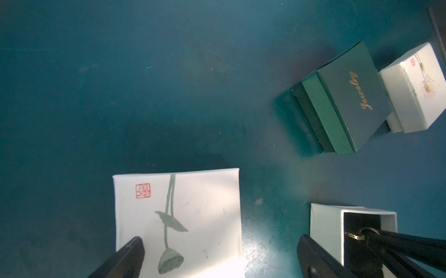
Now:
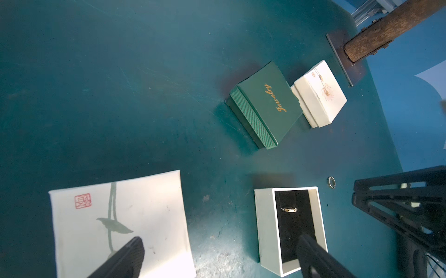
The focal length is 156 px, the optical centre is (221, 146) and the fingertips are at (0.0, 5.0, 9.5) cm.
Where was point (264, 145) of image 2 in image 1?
[335, 149]
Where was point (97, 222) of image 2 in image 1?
[155, 215]
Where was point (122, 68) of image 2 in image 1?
[185, 44]
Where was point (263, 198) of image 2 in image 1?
[323, 216]
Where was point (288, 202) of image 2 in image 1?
[353, 226]
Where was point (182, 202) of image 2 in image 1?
[239, 206]
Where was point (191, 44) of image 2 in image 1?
[259, 17]
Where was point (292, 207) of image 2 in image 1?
[357, 233]
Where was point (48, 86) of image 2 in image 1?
[115, 61]
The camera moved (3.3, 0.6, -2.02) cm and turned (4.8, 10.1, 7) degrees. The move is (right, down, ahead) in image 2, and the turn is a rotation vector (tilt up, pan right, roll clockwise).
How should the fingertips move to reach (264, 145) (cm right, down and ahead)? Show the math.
In image 1: (335, 149)
Lens distortion: small
Without the rotation = (335, 149) rotated by (-4.8, -10.1, -7) degrees = (298, 150)
Disparity in x = 298 − 264 = 34 px
Pixels from centre = 298 − 221 = 77 px
Depth = (focal length × move right − pixels from centre × move ahead) ÷ disparity = (156 × 3.3 − 77 × (-2.02)) ÷ 34 = (514.8 − (-155.54)) ÷ 34 = 670.34 ÷ 34 = 19.7 cm
Right of the camera = (x − centre x) × depth ÷ focal length = (264 − 221) × 19.7 ÷ 156 = 5.4 cm
Down from the camera = (y − centre y) × depth ÷ focal length = (145 − 146) × 19.7 ÷ 156 = -0.1 cm
Offset = (right, down, depth) − fingertips = (5.4, -0.1, 19.7) − (0.0, 5.0, 9.5) = (5.4, -5.1, 10.2) cm
Between the fingers? no
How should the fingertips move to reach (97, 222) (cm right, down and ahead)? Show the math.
In image 1: (155, 215)
Lens distortion: small
Without the rotation = (155, 215) rotated by (-4.8, -10.1, -7) degrees = (127, 250)
Disparity in x = 127 − 97 = 30 px
Pixels from centre = 127 − 221 = -94 px
Depth = (focal length × move right − pixels from centre × move ahead) ÷ disparity = (156 × 3.3 − (-94) × (-2.02)) ÷ 30 = (514.8 − 189.88) ÷ 30 = 324.92 ÷ 30 = 10.8 cm
Right of the camera ≈ -8.6 cm
Down from the camera ≈ 4.9 cm
Offset = (right, down, depth) − fingertips = (-8.6, 4.9, 10.8) − (0.0, 5.0, 9.5) = (-8.6, -0.1, 1.3) cm
Between the fingers? no
